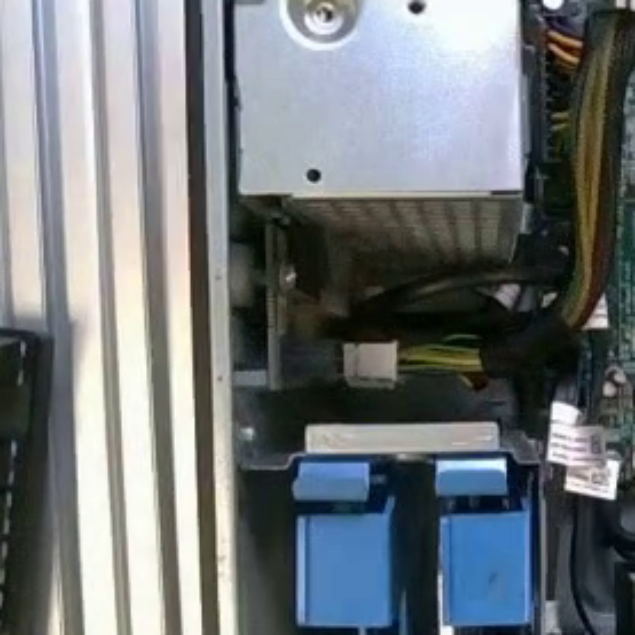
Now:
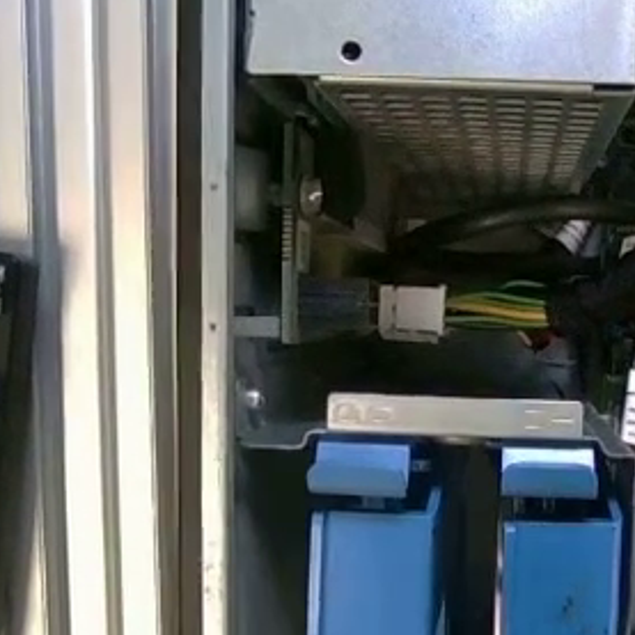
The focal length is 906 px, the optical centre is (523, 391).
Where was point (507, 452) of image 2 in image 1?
[440, 463]
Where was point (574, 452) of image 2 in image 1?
[491, 461]
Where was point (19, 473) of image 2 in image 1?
[38, 521]
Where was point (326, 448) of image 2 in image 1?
[306, 467]
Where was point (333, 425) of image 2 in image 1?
[310, 449]
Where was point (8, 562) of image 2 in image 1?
[30, 600]
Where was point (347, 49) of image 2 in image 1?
[310, 174]
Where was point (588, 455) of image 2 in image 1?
[501, 462]
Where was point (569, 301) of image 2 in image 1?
[500, 349]
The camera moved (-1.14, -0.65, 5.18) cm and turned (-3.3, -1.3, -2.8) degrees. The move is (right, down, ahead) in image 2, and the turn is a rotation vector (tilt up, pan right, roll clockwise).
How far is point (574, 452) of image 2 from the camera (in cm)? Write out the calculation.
Match in image 1: (491, 461)
Lens distortion: small
Corrected for the turn = (491, 461) rotated by (3.3, 1.3, 2.8) degrees = (510, 408)
Parallax in x = 510 − 574 = -64 px
Pixels from centre = 510 − 523 = -13 px
Depth = (focal length × move right − pixels from centre × move ahead) ÷ parallax = (906 × (-1.14) − (-13) × 5.18) ÷ (-64) = (-1032.84 − (-67.34)) ÷ (-64) = -965.5 ÷ (-64) = 15.1 cm
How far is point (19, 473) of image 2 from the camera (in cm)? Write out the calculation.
Match in image 1: (38, 521)
Lens distortion: small
Corrected for the turn = (38, 521) rotated by (3.3, 1.3, 2.8) degrees = (62, 444)
Parallax in x = 62 − 19 = 43 px
Pixels from centre = 62 − 523 = -461 px
Depth = (focal length × move right − pixels from centre × move ahead) ÷ parallax = (906 × (-1.14) − (-461) × 5.18) ÷ 43 = (-1032.84 − (-2387.98)) ÷ 43 = 1355.14 ÷ 43 = 31.5 cm
